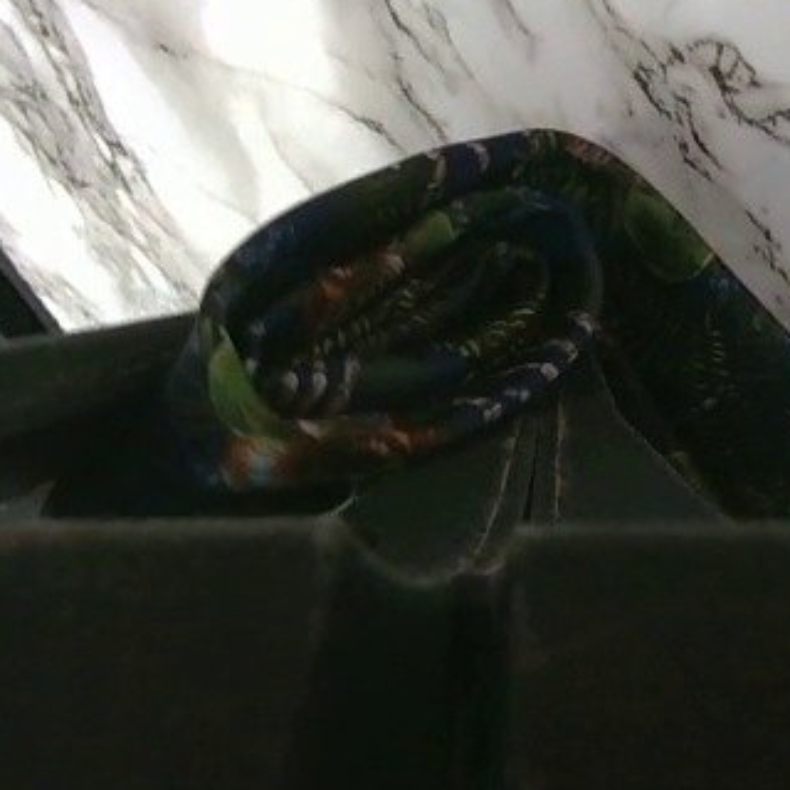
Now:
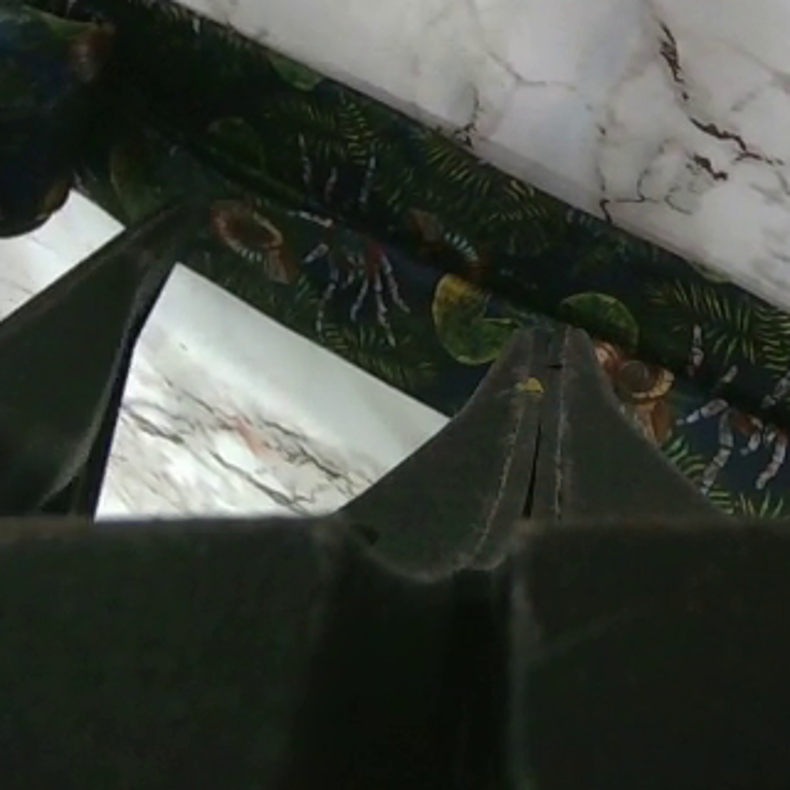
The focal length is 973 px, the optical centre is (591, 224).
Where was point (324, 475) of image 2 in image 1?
hidden
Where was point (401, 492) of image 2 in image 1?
on the gripper
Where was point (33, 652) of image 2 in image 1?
on the gripper
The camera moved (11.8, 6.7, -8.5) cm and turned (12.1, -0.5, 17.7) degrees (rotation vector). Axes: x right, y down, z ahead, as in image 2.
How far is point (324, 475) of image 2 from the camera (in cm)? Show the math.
In image 1: hidden, so can't triangulate
Estimated depth ~ 24.7 cm
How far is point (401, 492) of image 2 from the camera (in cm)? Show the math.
In image 1: it moves with the camera, so can't triangulate
Estimated depth ~ 8.6 cm
